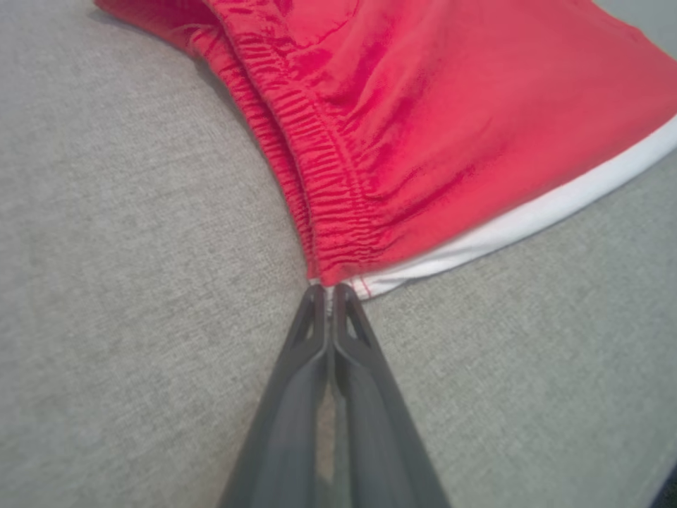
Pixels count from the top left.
The spot at 549,447 appears at a camera distance of 9 cm.
Between the spot at 445,394 and the spot at 340,121, the distance is 10 cm.
The camera is separated from the spot at 643,304 by 13 cm.
Seen from the camera, the spot at 30,475 lies at a depth of 7 cm.
Of the spot at 5,458 and the spot at 445,394, the one farther from the camera is the spot at 445,394.
